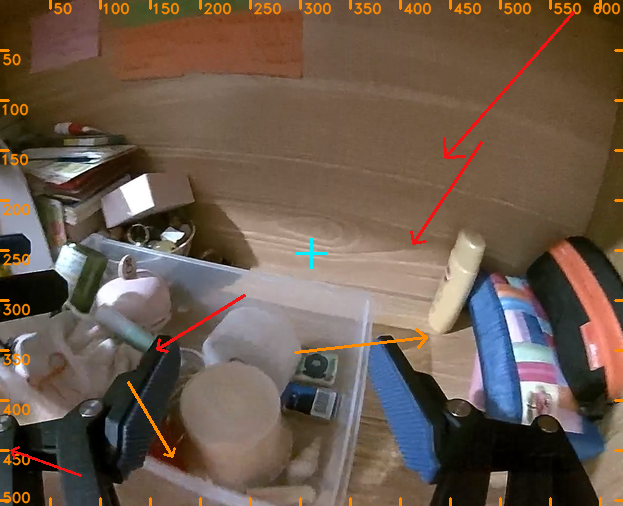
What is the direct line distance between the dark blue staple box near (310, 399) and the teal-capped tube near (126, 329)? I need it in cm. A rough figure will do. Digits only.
14
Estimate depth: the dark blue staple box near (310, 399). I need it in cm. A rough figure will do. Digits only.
23
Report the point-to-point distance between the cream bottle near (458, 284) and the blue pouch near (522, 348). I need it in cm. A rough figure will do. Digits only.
9
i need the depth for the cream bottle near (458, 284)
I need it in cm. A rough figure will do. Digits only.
27
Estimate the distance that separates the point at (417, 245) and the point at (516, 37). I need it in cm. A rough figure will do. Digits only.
23
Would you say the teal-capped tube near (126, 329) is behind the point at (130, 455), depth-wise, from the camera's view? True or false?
true
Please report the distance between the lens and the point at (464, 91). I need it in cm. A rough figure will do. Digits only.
24
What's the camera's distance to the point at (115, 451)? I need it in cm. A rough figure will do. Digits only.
6
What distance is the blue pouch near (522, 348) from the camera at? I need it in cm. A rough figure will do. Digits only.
21
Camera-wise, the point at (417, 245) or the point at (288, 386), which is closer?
point at (288, 386)
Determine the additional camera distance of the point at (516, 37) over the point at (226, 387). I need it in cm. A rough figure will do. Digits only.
4
